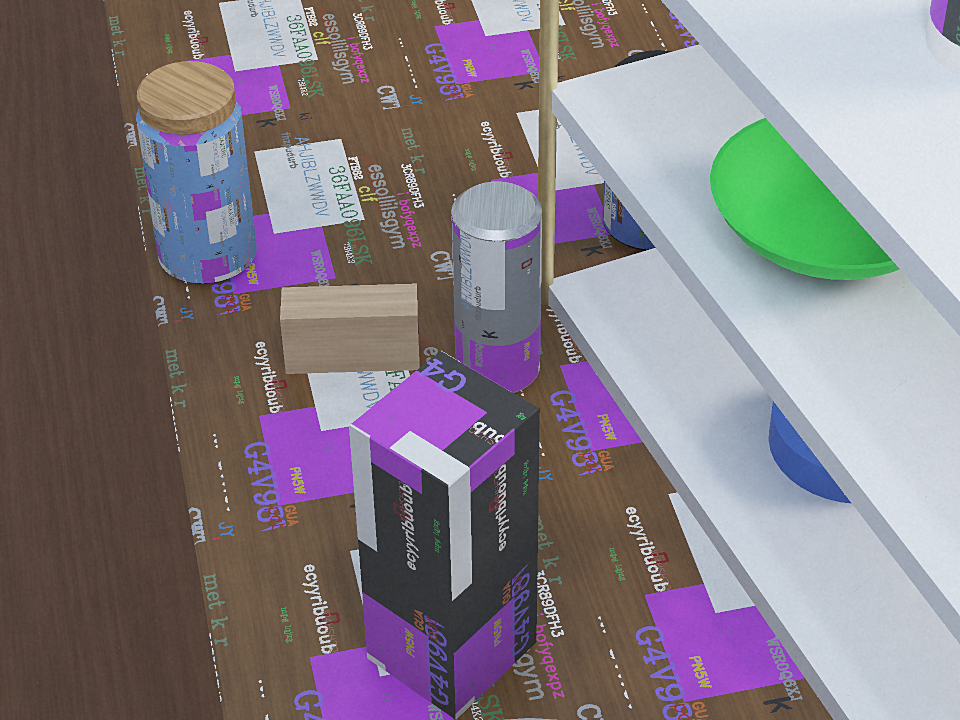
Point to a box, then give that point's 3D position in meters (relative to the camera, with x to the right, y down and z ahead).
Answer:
[447, 530], at (-0.016, 0.082, 0.981)

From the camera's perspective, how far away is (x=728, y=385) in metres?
1.245

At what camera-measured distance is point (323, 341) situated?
126.1 centimetres

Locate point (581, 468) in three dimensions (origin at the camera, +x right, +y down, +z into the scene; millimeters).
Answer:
(61, 65, 1218)

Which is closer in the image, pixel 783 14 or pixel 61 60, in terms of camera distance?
pixel 783 14

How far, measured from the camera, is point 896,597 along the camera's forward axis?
1.124m

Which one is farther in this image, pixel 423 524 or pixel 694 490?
pixel 694 490

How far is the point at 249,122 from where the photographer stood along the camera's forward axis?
4.813 feet

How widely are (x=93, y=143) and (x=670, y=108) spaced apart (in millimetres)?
1595

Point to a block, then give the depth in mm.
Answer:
(350, 328), 1254 mm

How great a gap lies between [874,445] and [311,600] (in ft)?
1.114

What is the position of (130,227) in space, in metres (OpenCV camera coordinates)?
(-0.435, -0.165, 2.532)

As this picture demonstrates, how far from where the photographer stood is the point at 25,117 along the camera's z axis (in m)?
2.697

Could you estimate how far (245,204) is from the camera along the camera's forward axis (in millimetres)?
1314

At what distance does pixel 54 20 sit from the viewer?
2.859m

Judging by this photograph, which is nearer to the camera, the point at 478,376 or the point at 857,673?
the point at 478,376

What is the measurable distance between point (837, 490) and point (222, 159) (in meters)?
0.430

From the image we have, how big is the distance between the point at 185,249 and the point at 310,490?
204mm

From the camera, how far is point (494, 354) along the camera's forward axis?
4.047 ft
